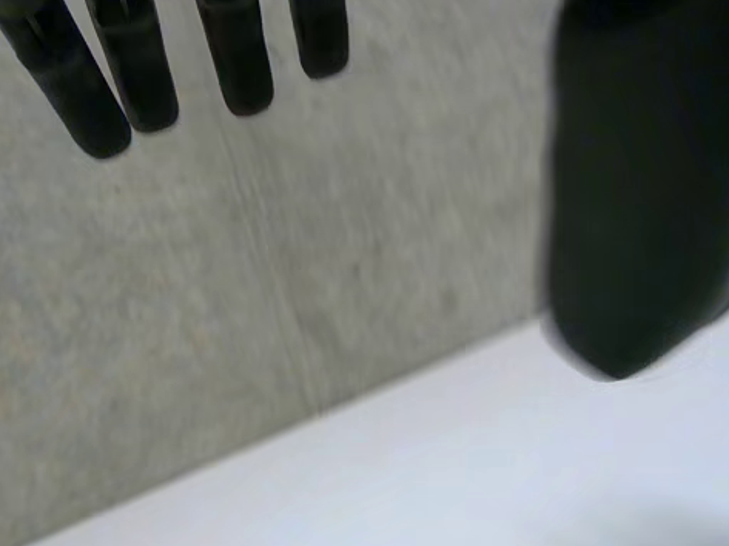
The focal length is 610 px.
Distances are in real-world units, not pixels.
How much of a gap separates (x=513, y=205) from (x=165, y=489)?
1.829 feet

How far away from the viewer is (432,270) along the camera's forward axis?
78.0 centimetres

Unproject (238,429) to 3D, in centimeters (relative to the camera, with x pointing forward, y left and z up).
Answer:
(68.0, 14.3, -17.6)

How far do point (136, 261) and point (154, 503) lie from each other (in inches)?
9.85

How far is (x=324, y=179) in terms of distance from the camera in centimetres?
71.3

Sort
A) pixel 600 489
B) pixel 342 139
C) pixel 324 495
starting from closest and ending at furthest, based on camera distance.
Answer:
pixel 600 489
pixel 324 495
pixel 342 139

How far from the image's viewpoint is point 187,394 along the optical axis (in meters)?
0.654

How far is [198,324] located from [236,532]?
22.9 centimetres

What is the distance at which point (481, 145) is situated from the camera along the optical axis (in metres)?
0.805

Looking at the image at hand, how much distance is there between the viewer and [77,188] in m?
0.597

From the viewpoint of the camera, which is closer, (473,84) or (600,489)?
(600,489)

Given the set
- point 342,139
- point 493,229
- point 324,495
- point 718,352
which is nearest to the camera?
point 324,495

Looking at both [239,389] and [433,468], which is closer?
[433,468]

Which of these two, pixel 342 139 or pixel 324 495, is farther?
pixel 342 139

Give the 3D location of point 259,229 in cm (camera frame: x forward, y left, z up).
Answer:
(68.1, 12.0, 5.0)

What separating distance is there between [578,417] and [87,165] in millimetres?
539

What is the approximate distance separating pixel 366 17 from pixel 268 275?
0.335 metres

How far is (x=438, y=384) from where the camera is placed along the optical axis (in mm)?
721

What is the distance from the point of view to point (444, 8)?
0.773 meters

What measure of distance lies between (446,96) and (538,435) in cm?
43.6

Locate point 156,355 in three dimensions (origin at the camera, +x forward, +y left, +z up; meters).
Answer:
(0.638, 0.224, -0.089)

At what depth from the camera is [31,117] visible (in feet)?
1.886

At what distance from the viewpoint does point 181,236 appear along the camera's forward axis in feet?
2.112
